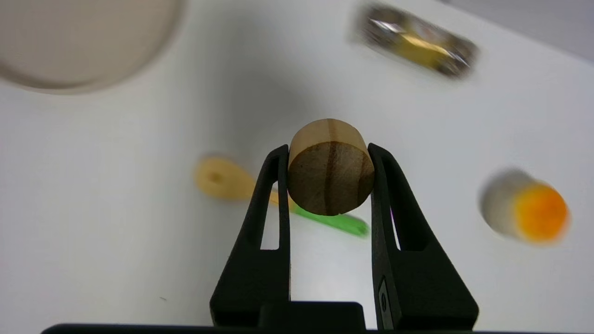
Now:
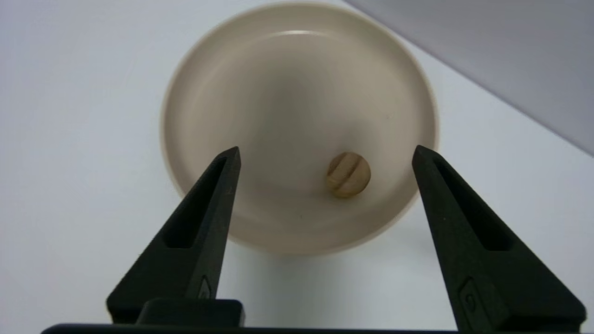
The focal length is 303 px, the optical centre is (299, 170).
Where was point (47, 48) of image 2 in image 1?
out of view
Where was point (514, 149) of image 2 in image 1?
out of view
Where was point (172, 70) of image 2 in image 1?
out of view
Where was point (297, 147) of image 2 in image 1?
[93, 13]
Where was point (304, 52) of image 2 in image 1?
out of view
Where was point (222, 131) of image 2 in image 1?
[17, 14]
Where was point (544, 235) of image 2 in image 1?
[313, 35]
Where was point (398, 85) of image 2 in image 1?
out of view
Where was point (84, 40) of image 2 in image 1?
out of view
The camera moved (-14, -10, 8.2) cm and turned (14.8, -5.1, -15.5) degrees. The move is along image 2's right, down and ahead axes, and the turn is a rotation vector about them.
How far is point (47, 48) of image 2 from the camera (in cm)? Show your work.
Match in image 1: out of view, so can't triangulate
Estimated depth ≈ 30.6 cm
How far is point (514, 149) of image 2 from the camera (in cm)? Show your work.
Match in image 1: out of view, so can't triangulate
Estimated depth ≈ 28.1 cm
